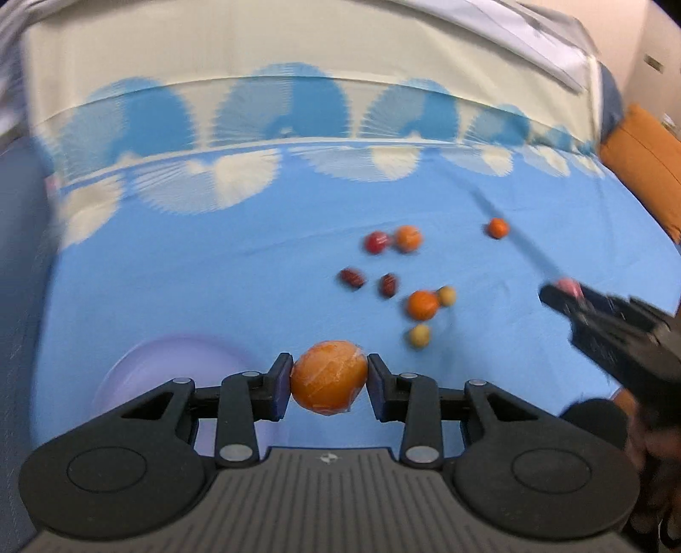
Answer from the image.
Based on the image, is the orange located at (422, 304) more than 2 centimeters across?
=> Yes.
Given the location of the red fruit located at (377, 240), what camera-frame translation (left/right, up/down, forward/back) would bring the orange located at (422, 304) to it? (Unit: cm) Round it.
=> Left by 4 centimeters, up by 8 centimeters, forward by 6 centimeters.
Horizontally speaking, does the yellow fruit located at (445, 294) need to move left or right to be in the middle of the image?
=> Left.
